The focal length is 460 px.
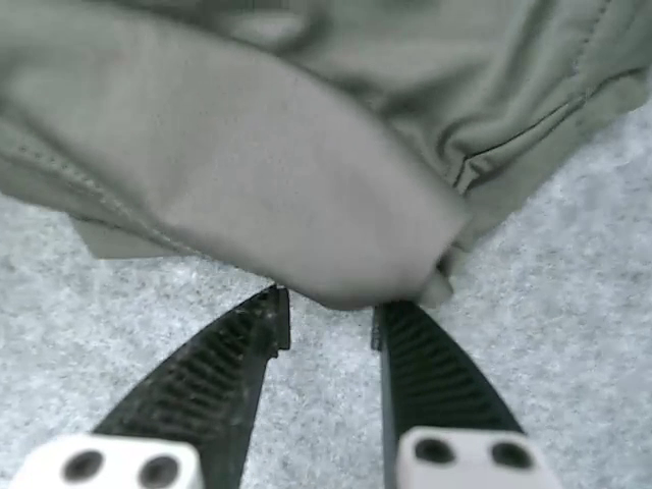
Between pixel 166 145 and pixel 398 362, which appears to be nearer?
pixel 398 362

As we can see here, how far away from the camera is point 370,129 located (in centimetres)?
12.2

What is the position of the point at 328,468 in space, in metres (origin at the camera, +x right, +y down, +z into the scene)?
(0.003, 0.083, 0.167)

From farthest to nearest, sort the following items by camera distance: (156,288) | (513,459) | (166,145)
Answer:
(156,288), (166,145), (513,459)

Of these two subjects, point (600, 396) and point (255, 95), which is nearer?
point (255, 95)

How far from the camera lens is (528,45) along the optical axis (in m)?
0.126

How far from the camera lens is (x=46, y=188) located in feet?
0.427

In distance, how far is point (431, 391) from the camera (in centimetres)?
9.3

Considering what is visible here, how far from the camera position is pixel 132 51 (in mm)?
119

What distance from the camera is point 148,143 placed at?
123mm

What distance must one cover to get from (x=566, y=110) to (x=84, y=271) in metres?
0.152

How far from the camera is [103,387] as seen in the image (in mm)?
158

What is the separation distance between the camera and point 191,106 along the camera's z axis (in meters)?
0.122

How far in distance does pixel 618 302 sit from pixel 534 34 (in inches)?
3.71

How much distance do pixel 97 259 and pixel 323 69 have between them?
0.091 metres

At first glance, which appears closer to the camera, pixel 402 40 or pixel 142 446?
pixel 142 446

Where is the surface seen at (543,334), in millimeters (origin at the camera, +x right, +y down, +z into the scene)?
(77, 33, 161)

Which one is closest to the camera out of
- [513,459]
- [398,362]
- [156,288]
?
[513,459]

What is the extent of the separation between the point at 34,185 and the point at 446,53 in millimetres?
121

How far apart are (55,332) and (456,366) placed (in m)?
0.127

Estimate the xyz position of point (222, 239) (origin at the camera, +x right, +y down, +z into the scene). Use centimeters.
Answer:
(-2.7, 0.0, 12.9)

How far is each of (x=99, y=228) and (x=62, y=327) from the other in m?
0.042

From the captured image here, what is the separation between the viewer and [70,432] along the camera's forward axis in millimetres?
161
